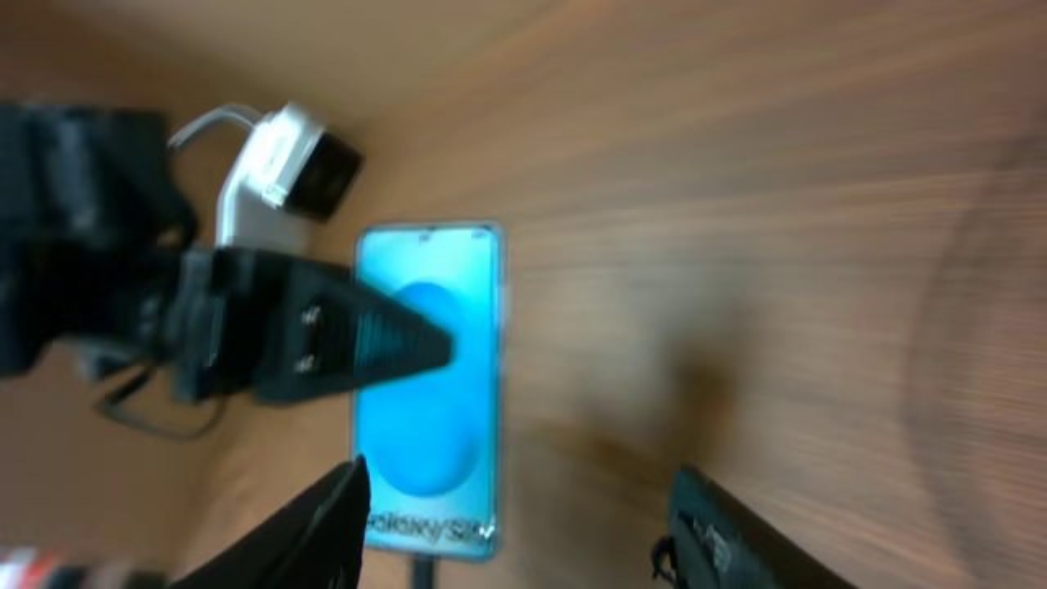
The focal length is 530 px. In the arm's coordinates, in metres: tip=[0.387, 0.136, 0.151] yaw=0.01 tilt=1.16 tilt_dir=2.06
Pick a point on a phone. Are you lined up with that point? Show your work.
Phone: at (427, 416)
Going straight down, the gripper lands at: (839, 545)
Gap right in the image ≈ -0.117 m
Gap up in the image ≈ 0.050 m
Image right, in the arm's axes = (cos(yaw), sin(yaw)) = (cos(0.01), sin(0.01)) = (1.000, 0.010)
Image up, in the arm's axes = (-sin(yaw), cos(yaw)) = (-0.010, 1.000)
Move = gap right × image right + gap up × image up = -0.117 × (1.000, 0.010) + 0.050 × (-0.010, 1.000) = (-0.118, 0.049) m
Goal = tip + move = (0.387, 0.136) + (-0.118, 0.049) = (0.269, 0.185) m
Length of the move = √((-0.118)² + 0.049²) = 0.128 m
Lined up (within 0.02 m)? 0.128 ≥ 0.02, so no
